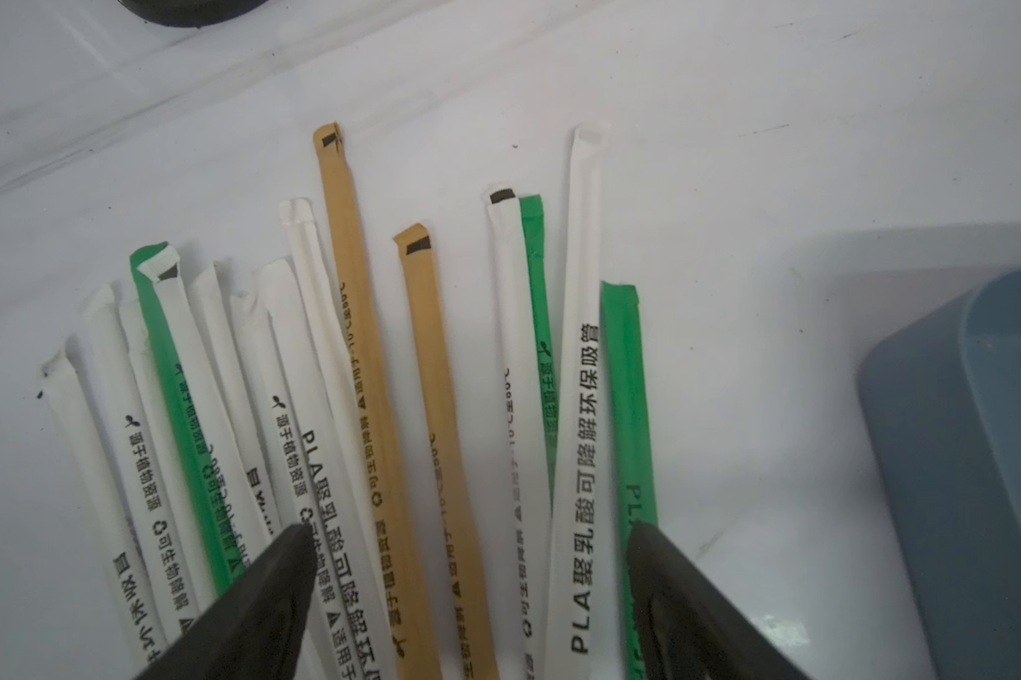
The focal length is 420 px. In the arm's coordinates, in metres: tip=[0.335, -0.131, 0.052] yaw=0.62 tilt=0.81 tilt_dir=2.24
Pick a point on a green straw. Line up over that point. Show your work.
Green straw: at (621, 302)
Going straight down, the gripper lands at: (480, 528)
Offset right in the picture ~ 0.052 m
Offset up in the picture ~ 0.070 m
Picture right, in the arm's axes = (cos(yaw), sin(yaw)) = (cos(0.62), sin(0.62)) = (0.814, 0.581)
Picture up, in the arm's axes = (-sin(yaw), cos(yaw)) = (-0.581, 0.814)
Move = offset right * picture right + offset up * picture up = 0.052 * (0.814, 0.581) + 0.070 * (-0.581, 0.814) = (0.002, 0.087) m
Goal = tip + move = (0.335, -0.131) + (0.002, 0.087) = (0.337, -0.044) m
Length of the move = sqrt(0.002**2 + 0.087**2) = 0.087 m
Lined up already (within 0.02 m)? 0.087 >= 0.02, so no
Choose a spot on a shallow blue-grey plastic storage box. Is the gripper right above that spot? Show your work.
Shallow blue-grey plastic storage box: at (970, 380)
Going straight down, the gripper lands at: (480, 528)
Offset right in the picture ~ 0.120 m
Offset up in the picture ~ 0.034 m
Picture right, in the arm's axes = (cos(yaw), sin(yaw)) = (cos(0.62), sin(0.62)) = (0.814, 0.581)
Picture up, in the arm's axes = (-sin(yaw), cos(yaw)) = (-0.581, 0.814)
Move = offset right * picture right + offset up * picture up = 0.120 * (0.814, 0.581) + 0.034 * (-0.581, 0.814) = (0.078, 0.097) m
Goal = tip + move = (0.335, -0.131) + (0.078, 0.097) = (0.413, -0.034) m
Length of the move = sqrt(0.078**2 + 0.097**2) = 0.124 m
Lined up (within 0.02 m)? 0.124 >= 0.02, so no
